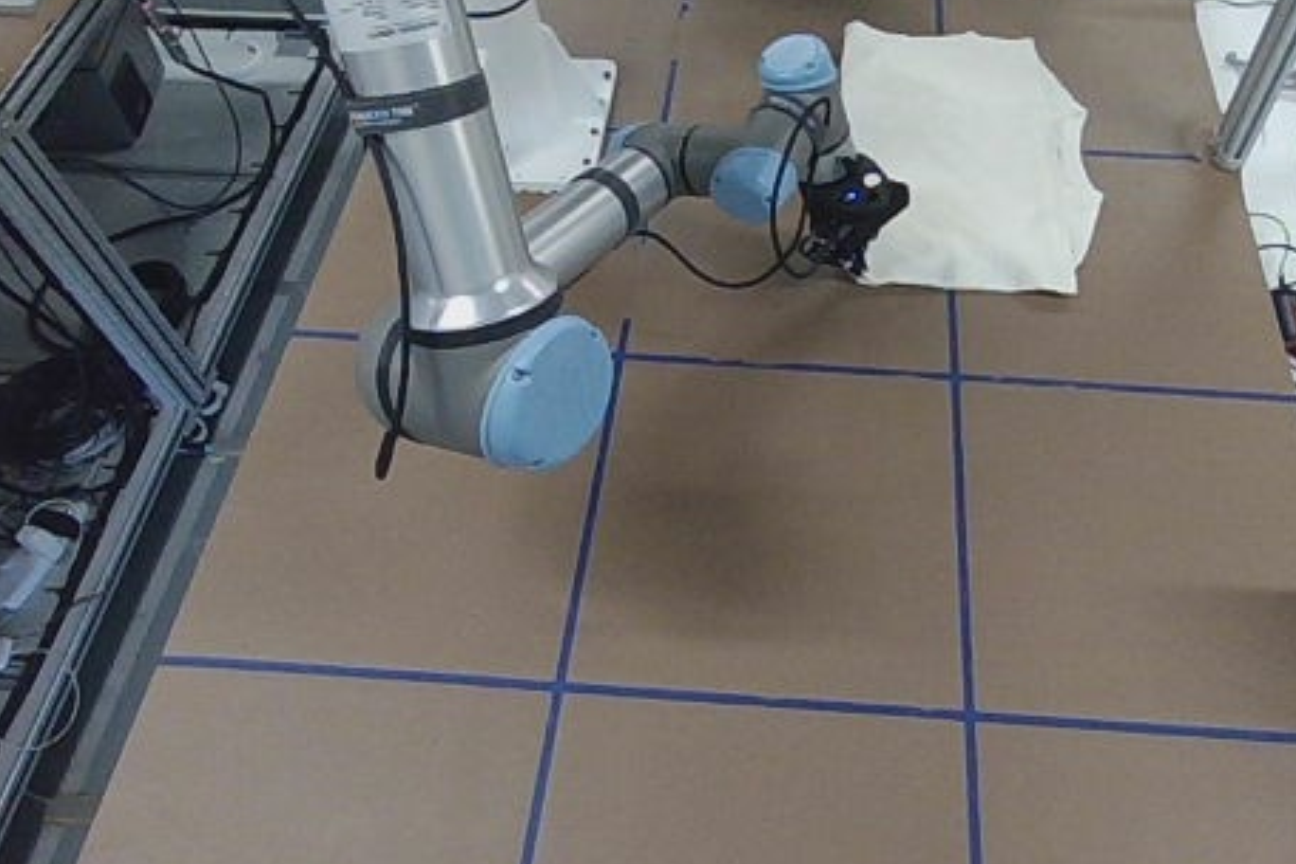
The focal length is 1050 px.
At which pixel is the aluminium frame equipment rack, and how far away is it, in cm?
(78, 297), 181.1 cm
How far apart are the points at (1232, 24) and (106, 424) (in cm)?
220.4
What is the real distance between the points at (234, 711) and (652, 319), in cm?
61.3
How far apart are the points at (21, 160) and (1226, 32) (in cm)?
196.0
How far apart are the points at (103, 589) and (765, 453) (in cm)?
142.3
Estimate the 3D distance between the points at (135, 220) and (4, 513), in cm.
77.1
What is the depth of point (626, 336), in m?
1.275
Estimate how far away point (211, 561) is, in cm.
110.3
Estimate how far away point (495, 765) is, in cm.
98.3
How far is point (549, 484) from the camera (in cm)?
115.7
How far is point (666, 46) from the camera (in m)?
1.599
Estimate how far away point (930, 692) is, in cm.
102.4
